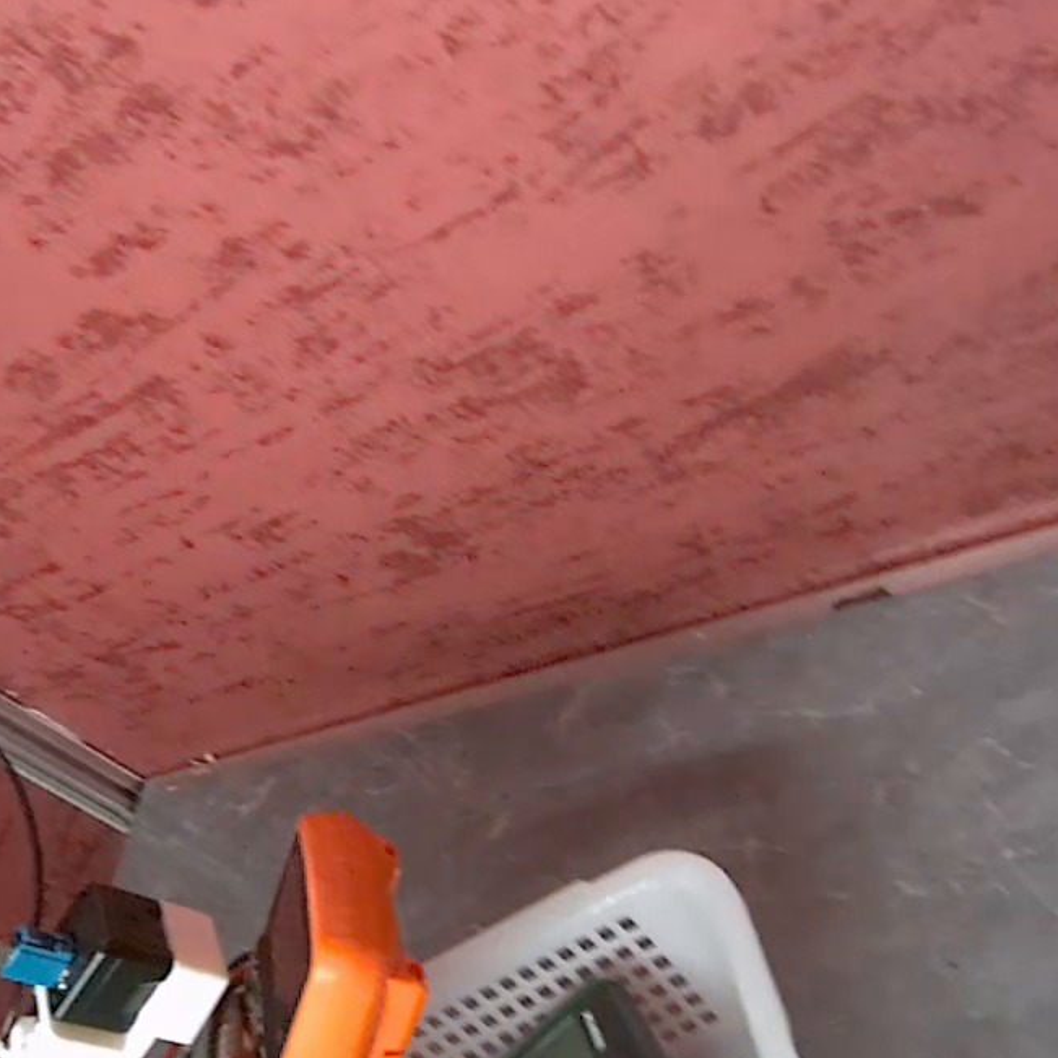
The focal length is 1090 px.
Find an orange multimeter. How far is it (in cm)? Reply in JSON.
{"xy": [337, 980], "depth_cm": 34.0}
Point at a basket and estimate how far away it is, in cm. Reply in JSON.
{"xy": [650, 925], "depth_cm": 46.2}
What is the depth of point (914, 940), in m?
0.483
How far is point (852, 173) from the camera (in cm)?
42.7
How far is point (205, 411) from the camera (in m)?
0.579
